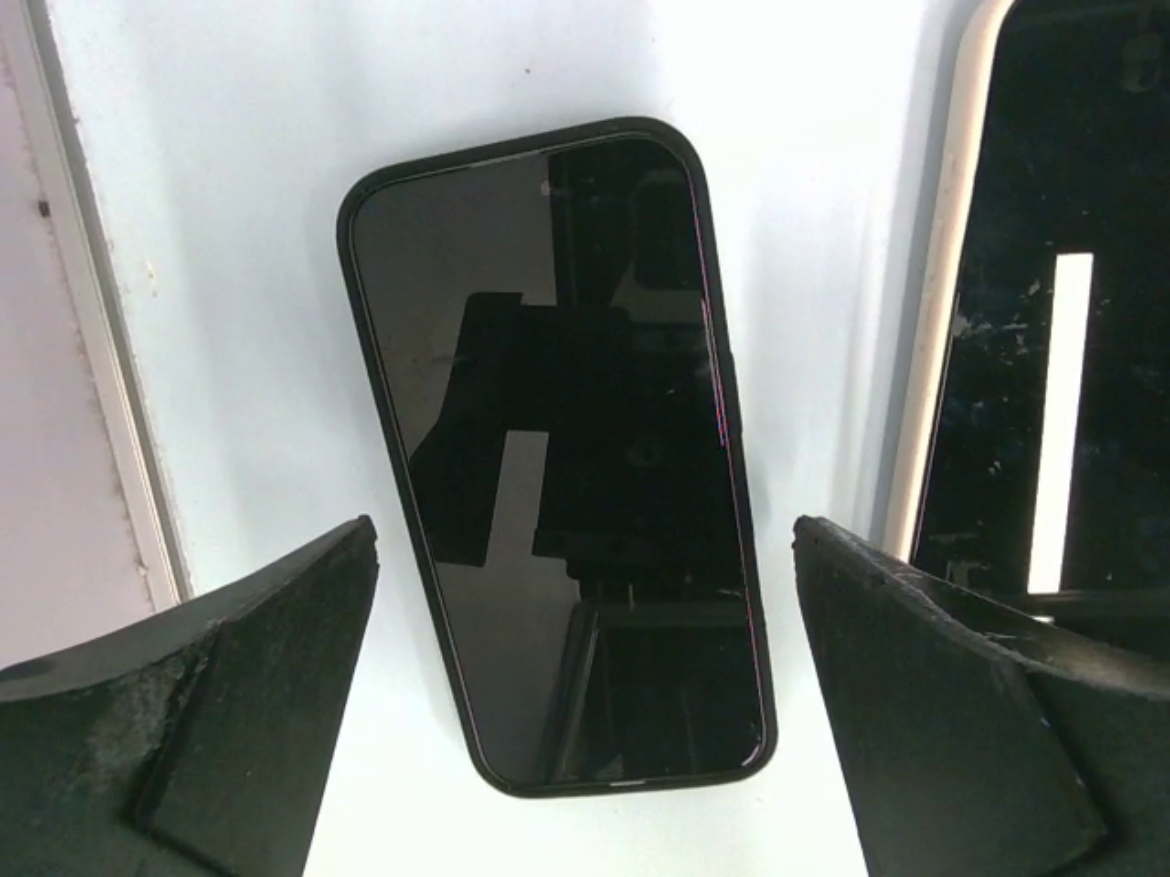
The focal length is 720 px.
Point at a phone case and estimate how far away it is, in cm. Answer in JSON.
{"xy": [350, 247], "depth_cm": 14.4}
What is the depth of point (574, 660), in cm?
16.6
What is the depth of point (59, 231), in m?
0.205
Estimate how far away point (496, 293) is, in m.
0.144
